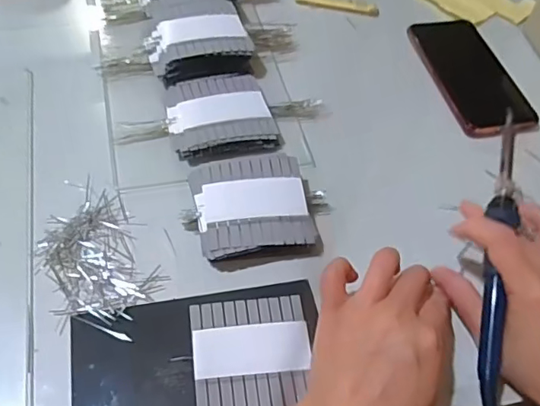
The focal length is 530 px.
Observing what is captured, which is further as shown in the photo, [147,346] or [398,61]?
[398,61]

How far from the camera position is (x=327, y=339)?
0.328 meters

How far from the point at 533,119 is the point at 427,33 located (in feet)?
0.475

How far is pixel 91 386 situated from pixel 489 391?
25.3 centimetres

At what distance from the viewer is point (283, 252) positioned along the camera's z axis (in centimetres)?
39.7

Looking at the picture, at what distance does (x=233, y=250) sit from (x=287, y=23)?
297 mm

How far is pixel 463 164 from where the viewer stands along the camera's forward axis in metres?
0.463

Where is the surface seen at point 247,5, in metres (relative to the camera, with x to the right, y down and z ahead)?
(-0.026, -0.214, 0.592)

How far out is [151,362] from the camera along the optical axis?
0.343m

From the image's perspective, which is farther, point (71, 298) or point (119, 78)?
point (119, 78)

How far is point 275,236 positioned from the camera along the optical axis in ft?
1.282

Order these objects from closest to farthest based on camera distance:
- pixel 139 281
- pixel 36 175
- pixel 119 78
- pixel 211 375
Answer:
pixel 211 375 < pixel 139 281 < pixel 36 175 < pixel 119 78

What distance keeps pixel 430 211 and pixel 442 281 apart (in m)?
0.074

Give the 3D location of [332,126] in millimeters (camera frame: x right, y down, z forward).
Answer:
(57, -68, 493)

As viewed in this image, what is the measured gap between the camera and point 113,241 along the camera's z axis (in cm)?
39.6

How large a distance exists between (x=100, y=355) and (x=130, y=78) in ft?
0.878

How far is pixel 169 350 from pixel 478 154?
0.311m

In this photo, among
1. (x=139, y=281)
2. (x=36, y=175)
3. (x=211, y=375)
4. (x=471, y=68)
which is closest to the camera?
(x=211, y=375)

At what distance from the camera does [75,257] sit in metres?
0.383

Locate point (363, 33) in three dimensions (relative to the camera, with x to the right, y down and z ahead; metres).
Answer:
(0.098, -0.178, 0.576)

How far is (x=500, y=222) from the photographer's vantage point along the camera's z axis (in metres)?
0.358

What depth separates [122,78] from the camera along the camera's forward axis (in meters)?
0.499

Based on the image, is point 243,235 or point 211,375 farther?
point 243,235
